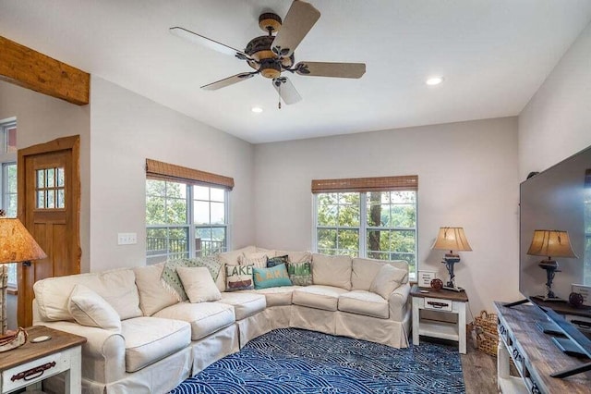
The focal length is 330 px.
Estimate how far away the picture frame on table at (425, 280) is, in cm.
411.7
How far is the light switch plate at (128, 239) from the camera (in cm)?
321.2
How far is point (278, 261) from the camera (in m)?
4.551
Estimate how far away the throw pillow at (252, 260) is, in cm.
448.8
